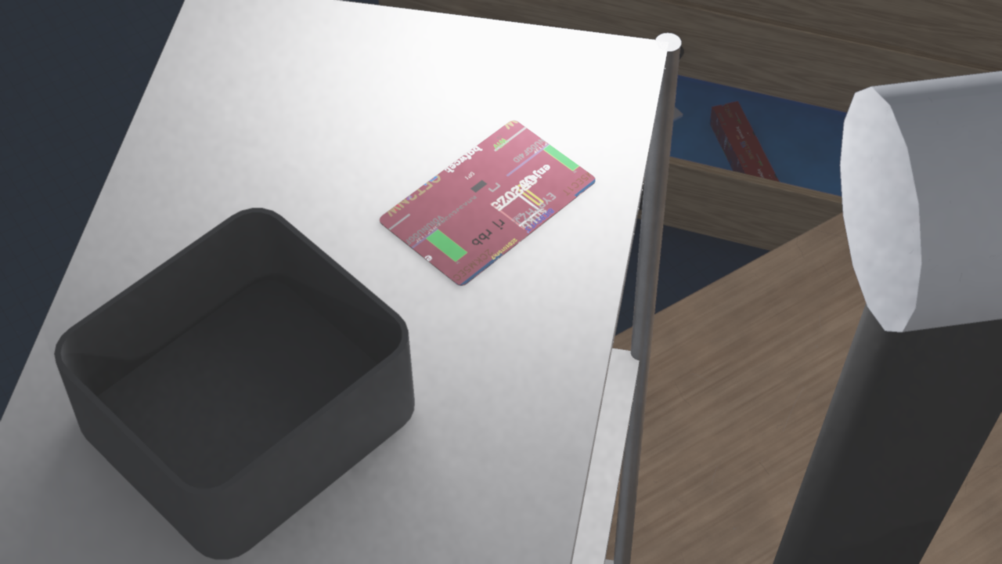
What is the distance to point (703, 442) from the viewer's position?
1.31 m

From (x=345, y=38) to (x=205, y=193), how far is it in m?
0.11

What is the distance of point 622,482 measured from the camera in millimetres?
1147

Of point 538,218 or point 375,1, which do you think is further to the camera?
point 375,1

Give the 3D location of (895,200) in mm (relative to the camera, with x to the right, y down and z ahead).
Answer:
(140, -29, 619)

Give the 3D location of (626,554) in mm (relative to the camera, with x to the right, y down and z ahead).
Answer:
(88, 190, 1219)

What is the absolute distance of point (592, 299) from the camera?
0.74 m

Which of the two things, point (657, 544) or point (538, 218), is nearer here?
point (538, 218)

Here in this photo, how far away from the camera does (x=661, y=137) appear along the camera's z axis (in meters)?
0.88

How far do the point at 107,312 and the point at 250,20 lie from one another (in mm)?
219

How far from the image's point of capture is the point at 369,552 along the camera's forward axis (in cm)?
66.8

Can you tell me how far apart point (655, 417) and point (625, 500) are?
0.17 metres

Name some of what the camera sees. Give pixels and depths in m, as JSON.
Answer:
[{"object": "card", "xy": [487, 201], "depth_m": 0.775}]

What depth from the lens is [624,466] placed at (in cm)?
113.1

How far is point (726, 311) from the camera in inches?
54.65

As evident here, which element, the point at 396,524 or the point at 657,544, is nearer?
the point at 396,524

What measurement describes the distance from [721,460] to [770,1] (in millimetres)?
1047

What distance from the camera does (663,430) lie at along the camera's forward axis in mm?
1320
